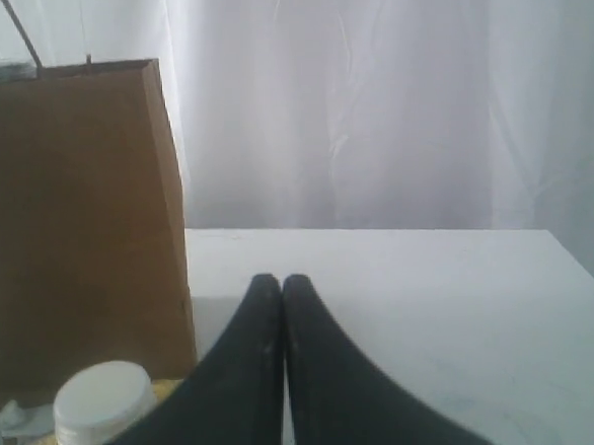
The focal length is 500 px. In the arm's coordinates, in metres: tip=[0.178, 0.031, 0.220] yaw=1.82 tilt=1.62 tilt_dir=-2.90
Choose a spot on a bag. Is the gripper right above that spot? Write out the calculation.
Bag: at (61, 221)
Going straight down, the gripper lands: below the image
Error right in the image ≈ -0.164 m
Error up in the image ≈ 0.263 m
Image right, in the arm's axes = (cos(yaw), sin(yaw)) = (cos(1.82), sin(1.82)) = (-0.247, 0.969)
Image up, in the arm's axes = (-sin(yaw), cos(yaw)) = (-0.969, -0.247)
Move = error right * image right + error up * image up = -0.164 * (-0.247, 0.969) + 0.263 * (-0.969, -0.247) = (-0.214, -0.224) m
Target = tip + move = (0.178, 0.031) + (-0.214, -0.224) = (-0.036, -0.193) m
Distance to move = sqrt((-0.214)^2 + (-0.224)^2) = 0.310 m
Lined up (within 0.02 m)? 0.310 >= 0.02, so no
